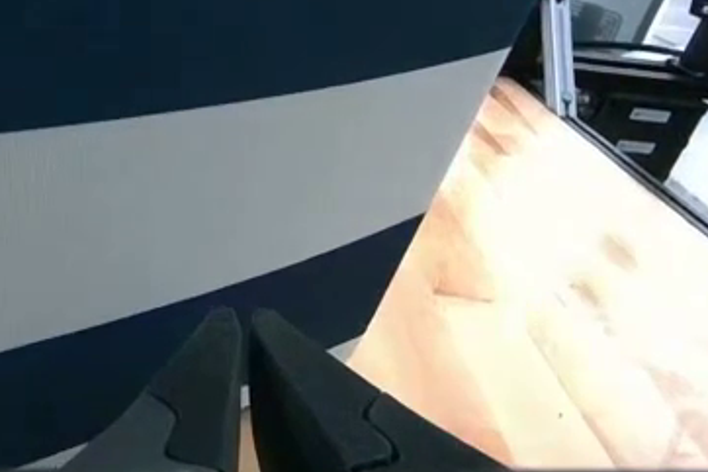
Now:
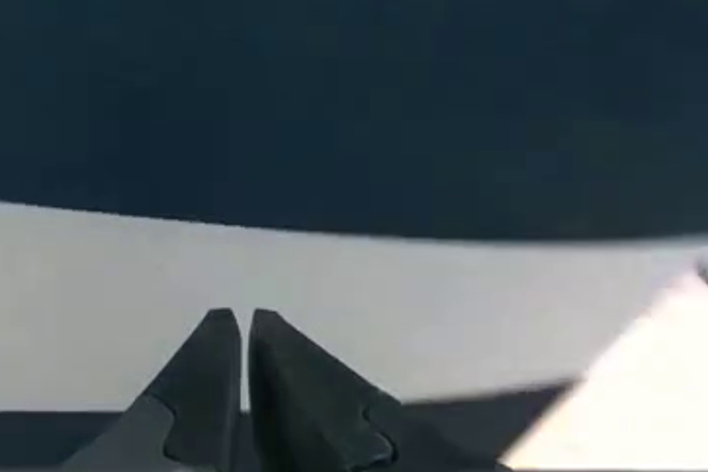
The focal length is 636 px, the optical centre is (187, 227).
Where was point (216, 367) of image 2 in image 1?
on the gripper
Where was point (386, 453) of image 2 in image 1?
on the gripper
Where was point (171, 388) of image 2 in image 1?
on the gripper
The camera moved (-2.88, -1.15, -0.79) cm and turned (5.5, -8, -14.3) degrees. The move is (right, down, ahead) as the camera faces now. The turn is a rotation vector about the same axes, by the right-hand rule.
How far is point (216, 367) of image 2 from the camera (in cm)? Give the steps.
Match in image 1: it moves with the camera, so can't triangulate
Estimated depth: about 8.1 cm
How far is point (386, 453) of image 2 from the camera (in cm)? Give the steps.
Match in image 1: it moves with the camera, so can't triangulate
Estimated depth: about 6.0 cm
